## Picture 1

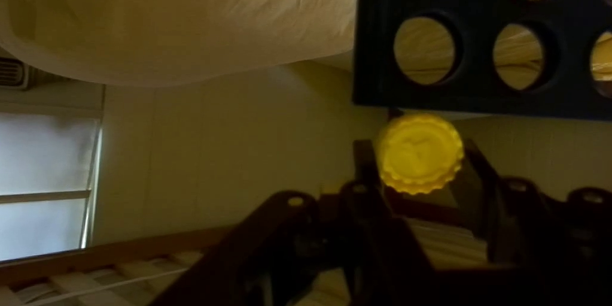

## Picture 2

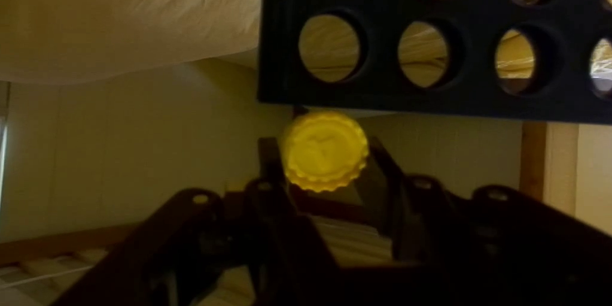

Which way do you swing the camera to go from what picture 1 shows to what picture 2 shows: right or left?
Right
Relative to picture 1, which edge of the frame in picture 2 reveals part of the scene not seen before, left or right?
Right
